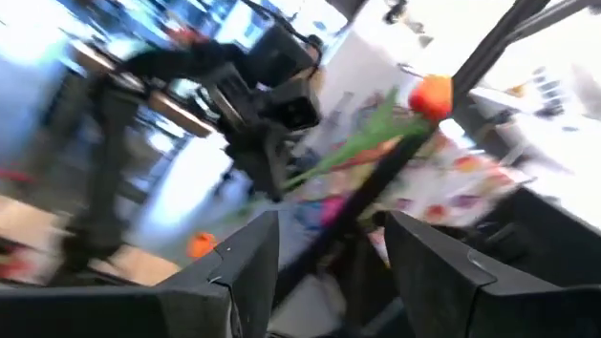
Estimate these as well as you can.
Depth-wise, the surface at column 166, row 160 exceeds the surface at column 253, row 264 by 203.4 cm.
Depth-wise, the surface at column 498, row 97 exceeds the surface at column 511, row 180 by 96.9 cm.
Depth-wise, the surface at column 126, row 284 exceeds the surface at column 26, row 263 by 9.1 cm.
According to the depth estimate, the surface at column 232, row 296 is 6.0 cm from the camera.
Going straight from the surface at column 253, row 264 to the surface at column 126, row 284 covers 68.8 cm.
